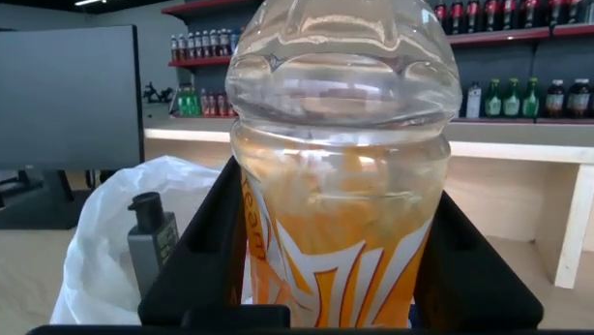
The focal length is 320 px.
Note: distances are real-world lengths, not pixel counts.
Straight-line distance, the point at <96, 50> to the point at <64, 238>: 15.4 inches.
The distance separating the point at <21, 239> and the point at <203, 47> is roughly 71.8 inches.
The vector from the point at <493, 149> to the point at <126, 162> has a length of 26.8 inches.
